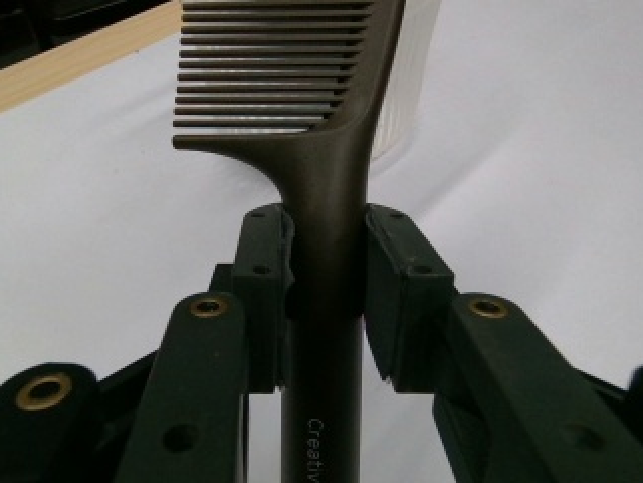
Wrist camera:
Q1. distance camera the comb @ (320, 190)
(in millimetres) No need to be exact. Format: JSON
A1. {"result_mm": 99}

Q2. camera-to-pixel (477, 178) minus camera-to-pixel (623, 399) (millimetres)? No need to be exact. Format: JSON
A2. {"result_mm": 183}

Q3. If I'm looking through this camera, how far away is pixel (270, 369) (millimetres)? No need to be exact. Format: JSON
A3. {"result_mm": 80}

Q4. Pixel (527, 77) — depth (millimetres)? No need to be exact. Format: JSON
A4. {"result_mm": 315}

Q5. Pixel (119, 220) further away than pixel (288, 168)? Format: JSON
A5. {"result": true}

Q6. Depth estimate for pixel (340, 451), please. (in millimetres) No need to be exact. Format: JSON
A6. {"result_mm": 102}

